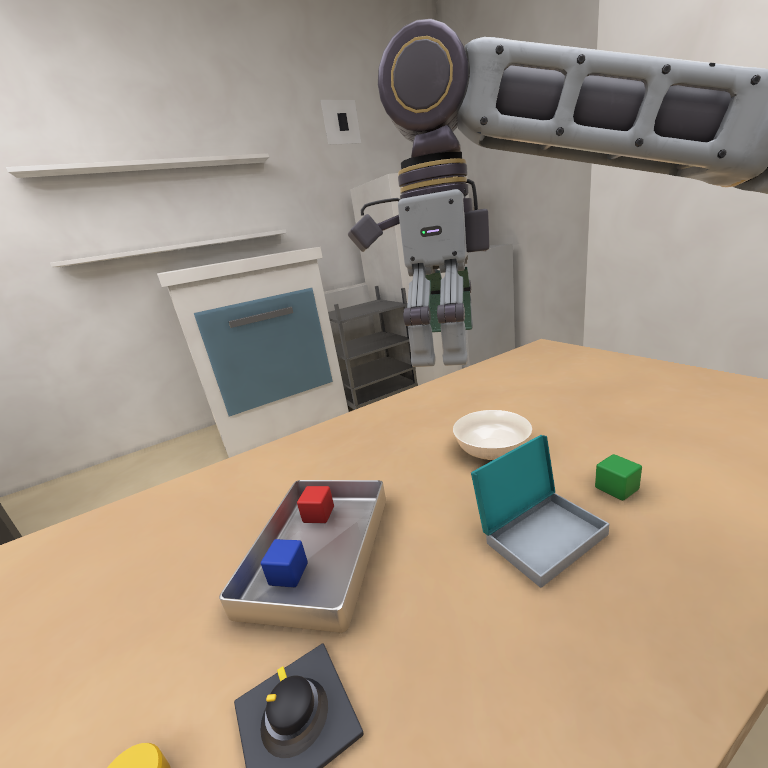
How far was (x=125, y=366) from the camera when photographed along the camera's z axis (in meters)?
2.699

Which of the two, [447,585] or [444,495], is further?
[444,495]

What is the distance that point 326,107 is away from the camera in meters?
2.932

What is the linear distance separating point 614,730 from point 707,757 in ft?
0.232

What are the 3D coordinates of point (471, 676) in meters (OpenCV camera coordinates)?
(0.097, 0.323, 0.418)

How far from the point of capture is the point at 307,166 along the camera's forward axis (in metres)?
2.972

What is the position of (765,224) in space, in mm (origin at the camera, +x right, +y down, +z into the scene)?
(1522, -636, 1507)

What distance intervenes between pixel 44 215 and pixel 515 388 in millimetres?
2916

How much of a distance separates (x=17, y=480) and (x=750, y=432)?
371.5 cm

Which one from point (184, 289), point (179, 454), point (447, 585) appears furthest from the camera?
point (179, 454)

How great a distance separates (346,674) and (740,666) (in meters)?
0.416

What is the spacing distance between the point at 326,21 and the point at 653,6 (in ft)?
7.364

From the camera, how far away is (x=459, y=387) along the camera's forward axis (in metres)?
1.142

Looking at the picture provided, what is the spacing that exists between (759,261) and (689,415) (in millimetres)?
1283

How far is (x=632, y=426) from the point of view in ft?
2.675

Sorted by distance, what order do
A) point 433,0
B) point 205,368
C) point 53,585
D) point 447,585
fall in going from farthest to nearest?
point 433,0 > point 205,368 > point 53,585 > point 447,585

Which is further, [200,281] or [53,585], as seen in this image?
[200,281]

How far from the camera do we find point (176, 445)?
2.858 m

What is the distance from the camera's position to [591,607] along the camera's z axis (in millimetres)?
468

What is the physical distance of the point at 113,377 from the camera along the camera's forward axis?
8.793 feet

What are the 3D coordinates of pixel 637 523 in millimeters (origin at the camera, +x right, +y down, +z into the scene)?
(386, 213, 576)

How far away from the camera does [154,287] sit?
2.668m

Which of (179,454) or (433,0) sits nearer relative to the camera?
(179,454)
